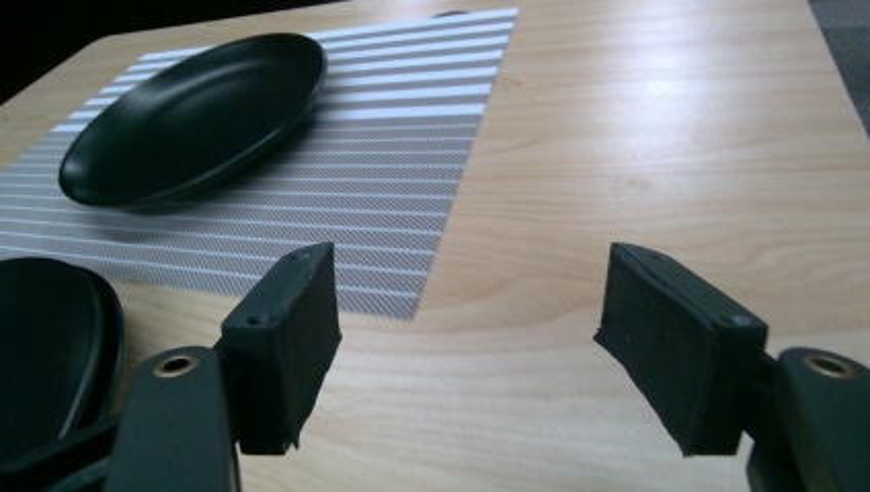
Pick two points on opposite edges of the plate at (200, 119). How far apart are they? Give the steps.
Physical size ≈ 20.1 cm
Opposite edges: (64, 190), (324, 60)
Size in the image = √((324 − 64)² + (190 − 60)²) = 291 px
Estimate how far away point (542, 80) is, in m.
0.29
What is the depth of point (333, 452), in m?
0.17
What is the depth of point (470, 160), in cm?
25.8
